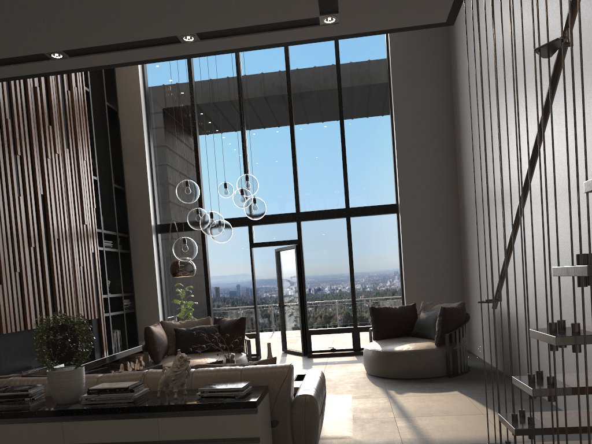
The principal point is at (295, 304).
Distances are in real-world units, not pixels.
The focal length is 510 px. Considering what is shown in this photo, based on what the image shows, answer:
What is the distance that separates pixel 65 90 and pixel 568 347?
6834 mm

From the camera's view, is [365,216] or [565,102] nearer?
[565,102]

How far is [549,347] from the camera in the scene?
1.72 metres

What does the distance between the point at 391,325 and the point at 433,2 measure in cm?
522

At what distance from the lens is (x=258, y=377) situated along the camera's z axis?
10.5ft

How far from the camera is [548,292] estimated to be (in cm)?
474

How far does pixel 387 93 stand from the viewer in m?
8.57

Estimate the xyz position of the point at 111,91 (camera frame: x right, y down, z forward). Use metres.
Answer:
(-3.21, -3.69, 8.79)

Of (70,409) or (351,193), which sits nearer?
(70,409)

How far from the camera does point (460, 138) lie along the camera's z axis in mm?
7881

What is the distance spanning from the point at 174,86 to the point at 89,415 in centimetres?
761

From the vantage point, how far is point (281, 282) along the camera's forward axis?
31.3 feet

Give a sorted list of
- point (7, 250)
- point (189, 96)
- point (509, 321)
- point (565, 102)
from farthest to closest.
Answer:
point (189, 96)
point (7, 250)
point (509, 321)
point (565, 102)

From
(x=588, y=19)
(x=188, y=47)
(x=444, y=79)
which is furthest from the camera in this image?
(x=444, y=79)

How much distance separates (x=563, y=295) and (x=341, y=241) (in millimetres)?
4761

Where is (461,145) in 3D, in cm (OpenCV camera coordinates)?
(256, -245, 784)

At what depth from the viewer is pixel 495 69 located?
7.03 feet

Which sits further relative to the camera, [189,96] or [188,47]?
[189,96]

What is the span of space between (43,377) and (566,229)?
423cm

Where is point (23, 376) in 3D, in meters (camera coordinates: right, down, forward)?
(-1.91, 0.51, 3.56)

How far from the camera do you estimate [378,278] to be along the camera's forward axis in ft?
28.7

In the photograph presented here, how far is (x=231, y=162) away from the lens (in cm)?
893

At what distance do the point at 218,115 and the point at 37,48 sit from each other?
658 cm
